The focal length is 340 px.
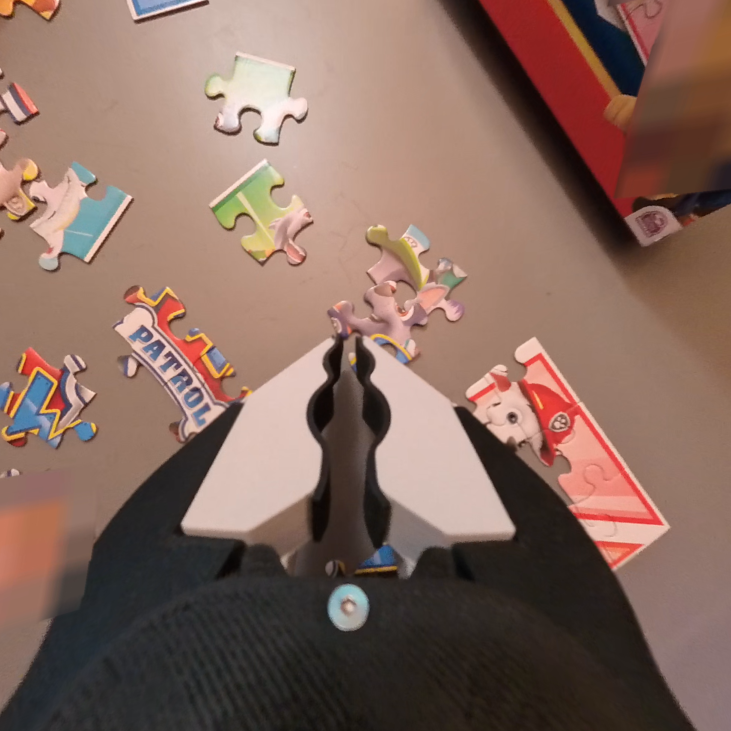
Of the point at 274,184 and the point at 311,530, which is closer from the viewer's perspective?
the point at 311,530

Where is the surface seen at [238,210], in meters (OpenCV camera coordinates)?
(-0.063, -0.076, 0.168)

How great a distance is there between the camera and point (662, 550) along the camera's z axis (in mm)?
180

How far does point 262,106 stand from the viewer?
17.0 cm

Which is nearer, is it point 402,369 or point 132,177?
point 402,369

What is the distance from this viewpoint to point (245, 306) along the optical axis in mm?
168

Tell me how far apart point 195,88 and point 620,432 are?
27.3cm

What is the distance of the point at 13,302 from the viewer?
158mm

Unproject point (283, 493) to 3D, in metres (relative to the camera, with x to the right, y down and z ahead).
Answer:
(-0.017, 0.026, 0.069)

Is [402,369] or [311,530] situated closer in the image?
[311,530]

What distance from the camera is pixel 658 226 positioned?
15.9cm

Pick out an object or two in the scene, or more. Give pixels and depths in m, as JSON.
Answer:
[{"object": "red-edged puzzle box", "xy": [562, 69], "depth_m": 0.155}]

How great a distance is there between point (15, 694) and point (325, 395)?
75mm

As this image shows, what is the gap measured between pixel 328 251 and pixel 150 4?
14.9 centimetres

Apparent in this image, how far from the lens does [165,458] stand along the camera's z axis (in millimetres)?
162

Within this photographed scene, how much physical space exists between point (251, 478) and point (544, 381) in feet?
0.514

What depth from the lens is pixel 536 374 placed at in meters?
0.178

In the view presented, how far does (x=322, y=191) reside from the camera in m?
0.172
